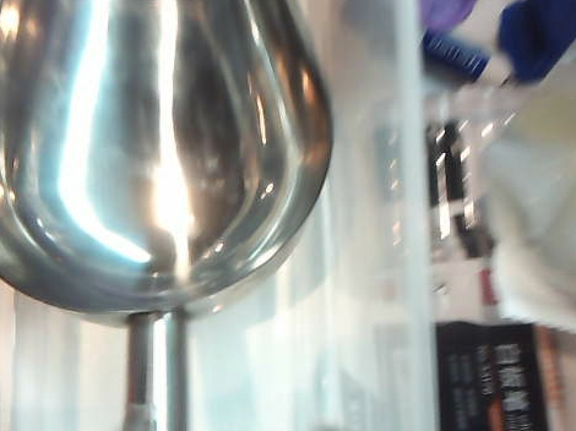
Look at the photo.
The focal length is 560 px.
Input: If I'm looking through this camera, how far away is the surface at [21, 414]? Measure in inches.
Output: Looks like 8.4 inches.
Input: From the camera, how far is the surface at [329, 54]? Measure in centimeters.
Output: I'd say 23.3 centimeters.
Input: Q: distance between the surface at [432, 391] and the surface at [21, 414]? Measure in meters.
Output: 0.157 meters or so.
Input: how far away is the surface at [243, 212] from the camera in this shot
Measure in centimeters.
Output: Roughly 18.4 centimeters.
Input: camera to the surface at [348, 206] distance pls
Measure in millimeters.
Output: I'd say 230 millimeters.
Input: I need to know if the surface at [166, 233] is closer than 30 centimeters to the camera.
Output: Yes.
